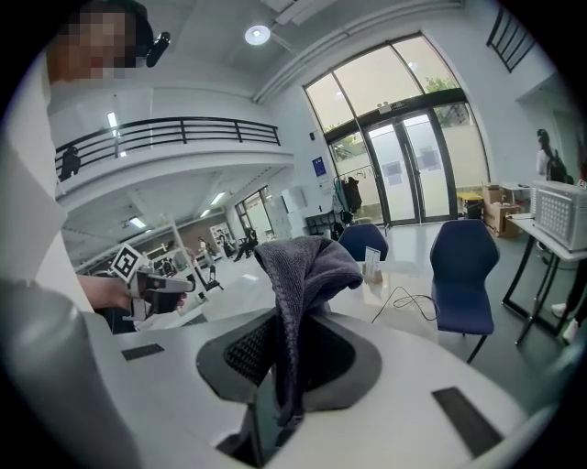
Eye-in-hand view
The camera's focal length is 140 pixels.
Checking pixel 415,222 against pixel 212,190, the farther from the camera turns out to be pixel 212,190.
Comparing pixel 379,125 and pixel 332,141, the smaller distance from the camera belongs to pixel 379,125.
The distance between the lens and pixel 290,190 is 3.74 meters.
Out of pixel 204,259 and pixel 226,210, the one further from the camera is pixel 226,210.
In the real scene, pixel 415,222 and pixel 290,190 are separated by 3.30 meters, point to point.
